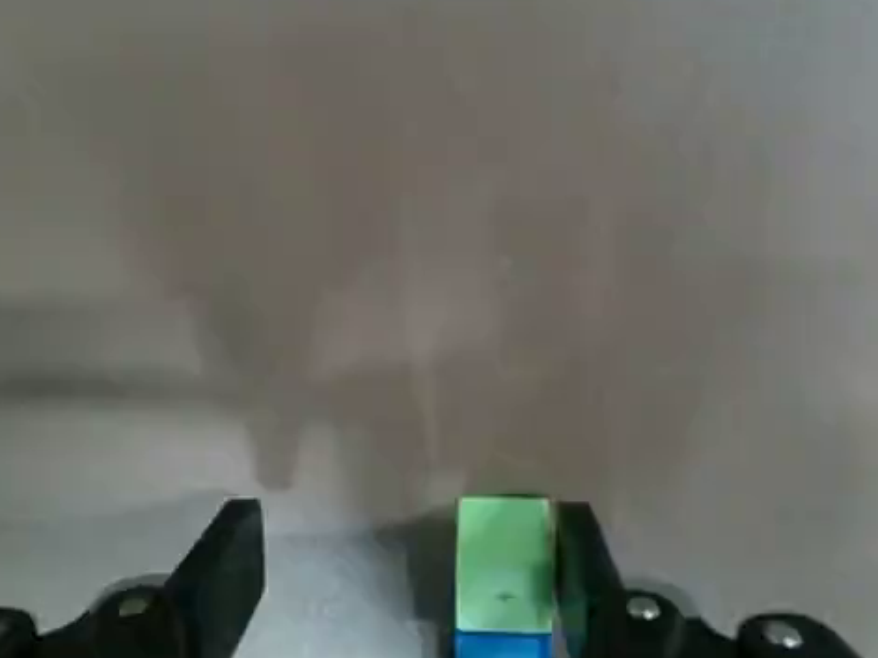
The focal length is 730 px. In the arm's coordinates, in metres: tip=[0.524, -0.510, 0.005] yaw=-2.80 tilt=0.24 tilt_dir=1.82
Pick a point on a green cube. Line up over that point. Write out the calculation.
Green cube: pixel (506, 562)
Going straight down, the gripper lands at: (413, 522)
Error right in the image ≈ 0.020 m
Error up in the image ≈ -0.004 m
Image right, in the arm's axes = (cos(yaw), sin(yaw)) = (cos(-2.80), sin(-2.80)) = (-0.942, -0.335)
Image up, in the arm's axes = (-sin(yaw), cos(yaw)) = (0.335, -0.942)
Move = error right × image right + error up × image up = 0.020 × (-0.942, -0.335) + (-0.004) × (0.335, -0.942) = (-0.020, -0.003) m
Target = tip + move = (0.524, -0.510) + (-0.020, -0.003) = (0.504, -0.513) m
Length of the move = √((-0.020)² + (-0.003)²) = 0.02022 m
Already lined up (within 0.02 m)? 0.02022 ≥ 0.02, so no
